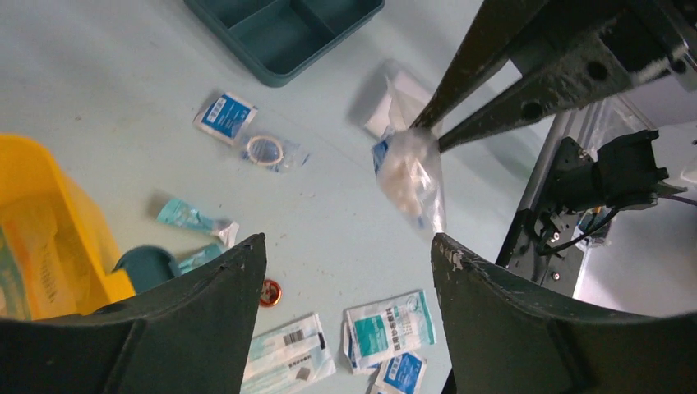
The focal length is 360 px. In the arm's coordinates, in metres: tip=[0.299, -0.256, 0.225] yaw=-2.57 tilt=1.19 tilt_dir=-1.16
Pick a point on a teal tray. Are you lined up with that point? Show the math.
Teal tray: at (279, 33)
Where the gripper would land if it went straight down: (265, 277)
Offset right in the picture ≈ -0.004 m
Offset up in the picture ≈ 0.278 m
Picture right, in the arm's axes = (cos(yaw), sin(yaw)) = (cos(-2.57), sin(-2.57)) = (-0.841, -0.541)
Picture up, in the arm's axes = (-sin(yaw), cos(yaw)) = (0.541, -0.841)
Move = offset right × picture right + offset up × picture up = -0.004 × (-0.841, -0.541) + 0.278 × (0.541, -0.841) = (0.154, -0.232) m
Target = tip + move = (0.299, -0.256) + (0.154, -0.232) = (0.453, -0.488) m
Length of the move = √(0.154² + (-0.232)²) = 0.278 m
Lined up (within 0.02 m)? 0.278 ≥ 0.02, so no
